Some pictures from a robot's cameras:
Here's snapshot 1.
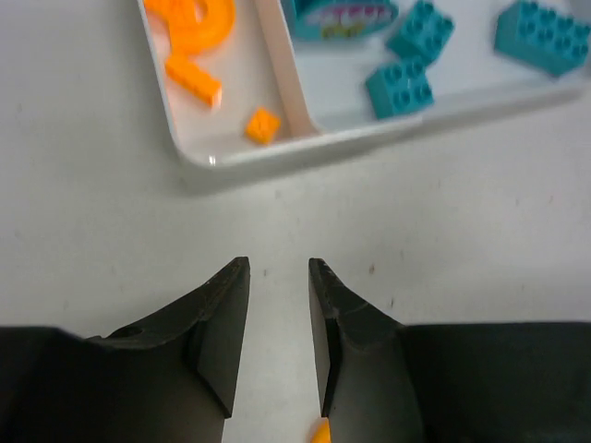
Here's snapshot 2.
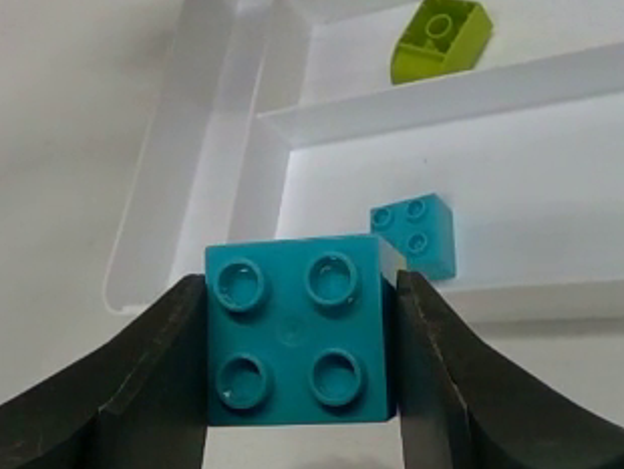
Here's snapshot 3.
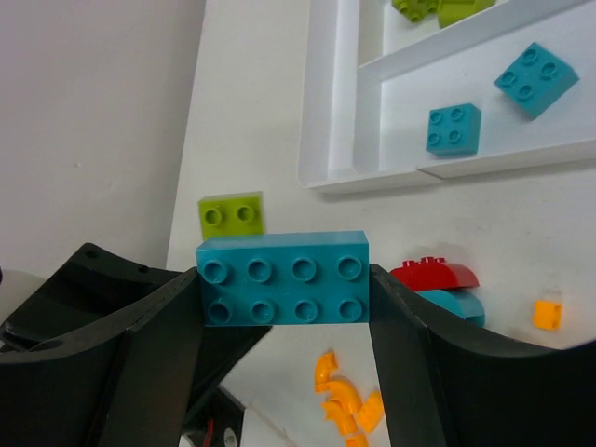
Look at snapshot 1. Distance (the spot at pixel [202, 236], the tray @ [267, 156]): 6.4 centimeters
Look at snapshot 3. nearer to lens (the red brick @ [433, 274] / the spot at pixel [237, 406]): the red brick @ [433, 274]
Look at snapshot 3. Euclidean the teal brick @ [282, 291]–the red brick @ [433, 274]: 15.4 centimeters
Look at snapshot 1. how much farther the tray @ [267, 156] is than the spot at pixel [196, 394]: 10.7 centimeters
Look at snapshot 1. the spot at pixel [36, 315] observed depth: 18.8 centimeters
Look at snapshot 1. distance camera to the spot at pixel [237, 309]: 13.0 centimeters
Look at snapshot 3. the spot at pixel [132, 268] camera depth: 22.3 centimeters
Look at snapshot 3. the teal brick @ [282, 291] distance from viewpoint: 13.6 centimeters
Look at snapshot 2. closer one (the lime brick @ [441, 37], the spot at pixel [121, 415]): the spot at pixel [121, 415]
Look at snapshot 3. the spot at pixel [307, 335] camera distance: 38.9 centimeters
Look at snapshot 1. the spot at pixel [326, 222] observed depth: 23.0 centimeters
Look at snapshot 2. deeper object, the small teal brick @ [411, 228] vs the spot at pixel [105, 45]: the spot at pixel [105, 45]
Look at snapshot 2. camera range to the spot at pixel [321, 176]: 40.0 centimeters
